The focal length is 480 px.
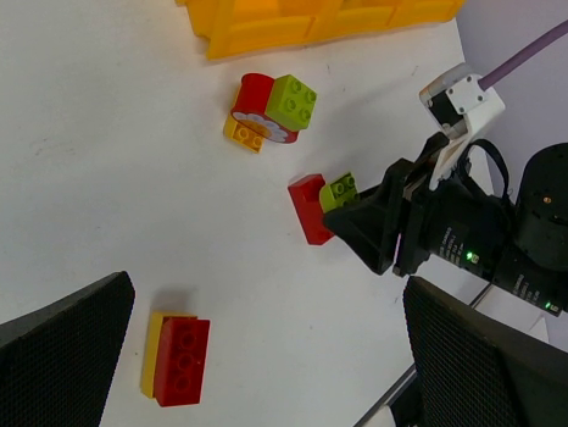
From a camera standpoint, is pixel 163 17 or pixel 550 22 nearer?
pixel 163 17

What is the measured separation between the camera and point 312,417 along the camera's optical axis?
486mm

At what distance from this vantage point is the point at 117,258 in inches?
14.22

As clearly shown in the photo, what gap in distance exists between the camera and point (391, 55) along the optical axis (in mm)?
567

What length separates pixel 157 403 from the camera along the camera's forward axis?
38.1cm

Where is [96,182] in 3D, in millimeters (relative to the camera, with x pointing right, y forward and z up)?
(-138, 352, 23)

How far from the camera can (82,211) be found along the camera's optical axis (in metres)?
0.34

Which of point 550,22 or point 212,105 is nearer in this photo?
point 212,105

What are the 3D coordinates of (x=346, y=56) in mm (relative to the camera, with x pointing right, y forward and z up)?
(68, 517, 169)

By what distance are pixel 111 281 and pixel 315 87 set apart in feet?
1.28

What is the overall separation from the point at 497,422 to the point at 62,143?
0.33 m

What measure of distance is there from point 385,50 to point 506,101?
0.24 meters

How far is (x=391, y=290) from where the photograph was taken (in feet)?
1.86

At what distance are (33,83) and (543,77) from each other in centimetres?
60.9

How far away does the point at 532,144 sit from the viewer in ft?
2.23

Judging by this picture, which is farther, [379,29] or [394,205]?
[379,29]

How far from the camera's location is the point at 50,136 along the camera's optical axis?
0.33 m

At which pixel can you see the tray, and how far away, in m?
[262, 32], 0.401 m
